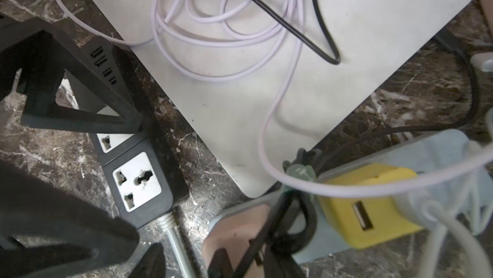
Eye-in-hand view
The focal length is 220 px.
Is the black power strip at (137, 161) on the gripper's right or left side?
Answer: left
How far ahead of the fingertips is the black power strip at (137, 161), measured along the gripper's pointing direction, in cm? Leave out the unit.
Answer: 8.7
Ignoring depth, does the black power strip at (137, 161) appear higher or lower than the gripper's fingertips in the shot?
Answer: higher
